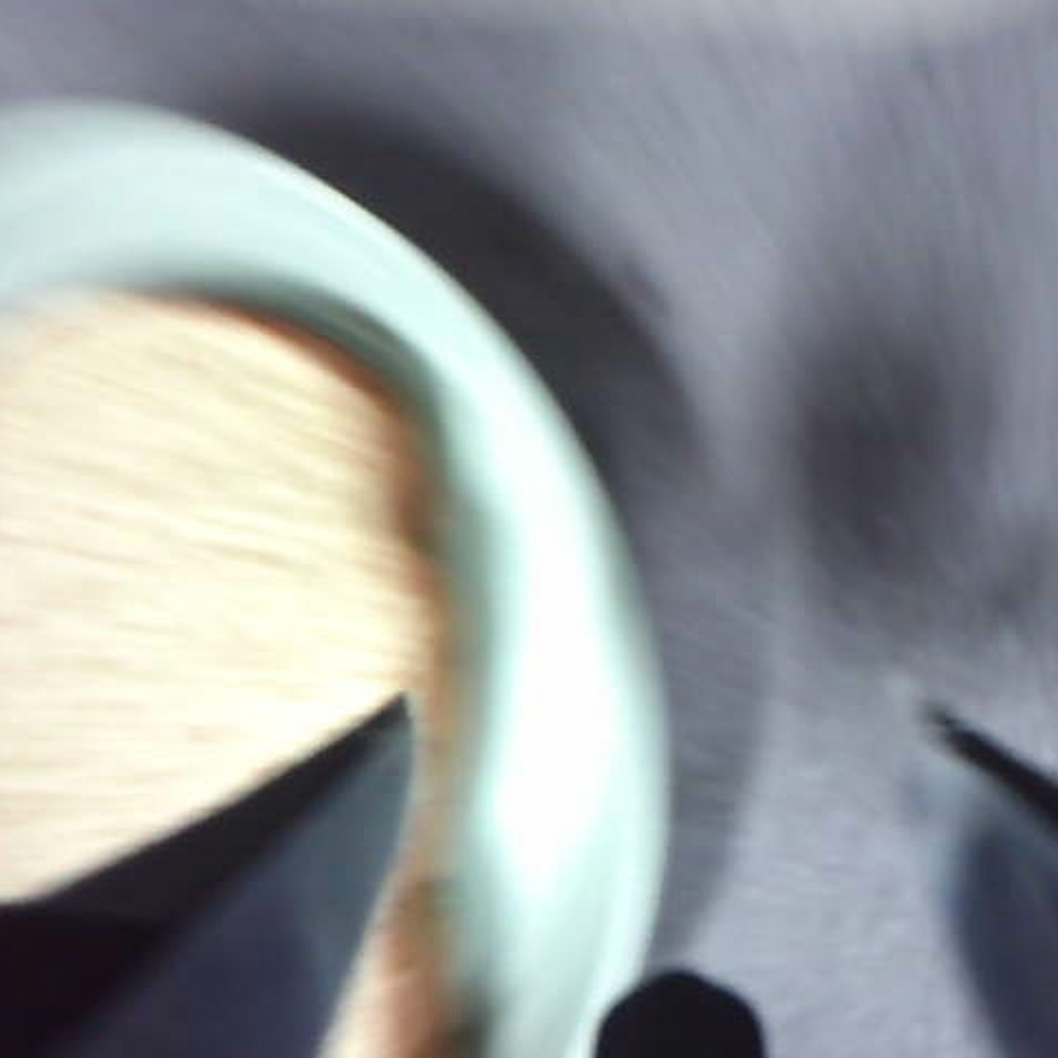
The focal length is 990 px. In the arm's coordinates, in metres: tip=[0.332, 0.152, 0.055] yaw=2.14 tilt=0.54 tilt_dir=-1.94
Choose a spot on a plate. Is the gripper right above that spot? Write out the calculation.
Plate: pixel (69, 192)
Going straight down, the gripper lands at: (734, 690)
Gap right in the picture ≈ -0.114 m
Gap up in the picture ≈ 0.086 m
Picture right, in the arm's axes = (cos(yaw), sin(yaw)) = (cos(2.14), sin(2.14)) = (-0.539, 0.842)
Picture up, in the arm's axes = (-sin(yaw), cos(yaw)) = (-0.842, -0.539)
Move = gap right × picture right + gap up × picture up = -0.114 × (-0.539, 0.842) + 0.086 × (-0.842, -0.539) = (-0.011, -0.142) m
Target = tip + move = (0.332, 0.152) + (-0.011, -0.142) = (0.321, 0.010) m
Length of the move = √((-0.011)² + (-0.142)²) = 0.142 m
Lined up (within 0.02 m)? 0.142 ≥ 0.02, so no
